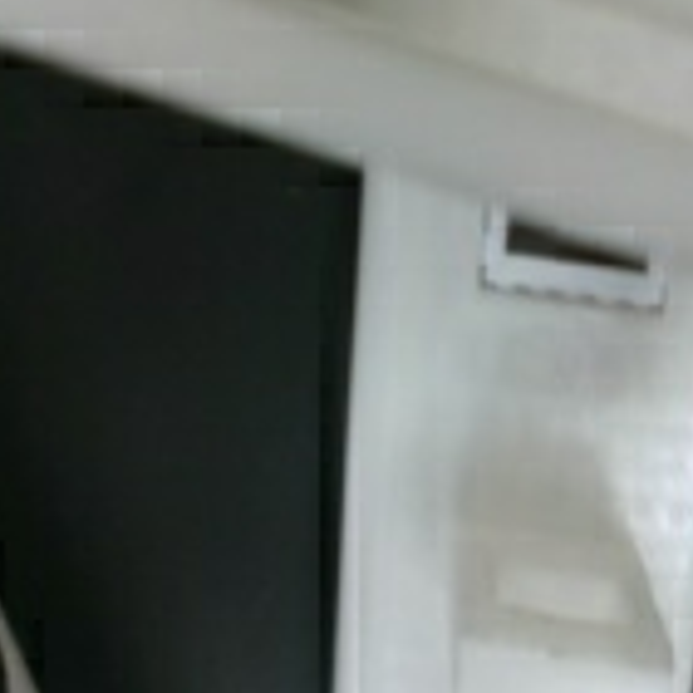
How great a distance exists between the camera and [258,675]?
0.451ft

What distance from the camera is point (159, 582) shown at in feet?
0.44

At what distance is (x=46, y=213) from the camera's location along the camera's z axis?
0.403 ft

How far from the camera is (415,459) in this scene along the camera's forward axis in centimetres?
11.4

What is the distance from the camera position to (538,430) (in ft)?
0.37

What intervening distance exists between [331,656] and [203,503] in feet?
0.09

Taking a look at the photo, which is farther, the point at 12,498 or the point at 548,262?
the point at 12,498

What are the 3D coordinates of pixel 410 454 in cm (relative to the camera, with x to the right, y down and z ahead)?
(0.9, 0.9, 11.4)

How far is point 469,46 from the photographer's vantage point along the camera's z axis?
11.2 cm

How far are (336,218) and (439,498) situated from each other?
0.03 m

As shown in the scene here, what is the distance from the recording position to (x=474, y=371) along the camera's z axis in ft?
0.36

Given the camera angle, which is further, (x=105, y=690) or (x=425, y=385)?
(x=105, y=690)

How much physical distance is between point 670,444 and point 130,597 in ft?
0.29

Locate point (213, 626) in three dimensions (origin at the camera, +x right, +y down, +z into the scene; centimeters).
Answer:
(-2.3, 2.7, 13.6)

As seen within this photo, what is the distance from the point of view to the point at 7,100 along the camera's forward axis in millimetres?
119

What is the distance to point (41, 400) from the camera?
0.424 feet

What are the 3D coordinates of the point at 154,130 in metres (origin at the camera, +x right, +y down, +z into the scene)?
(-0.029, -0.019, 0.119)

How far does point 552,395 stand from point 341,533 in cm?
3.9

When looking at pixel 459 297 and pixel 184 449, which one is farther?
pixel 184 449

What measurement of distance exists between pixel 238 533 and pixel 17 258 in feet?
0.14
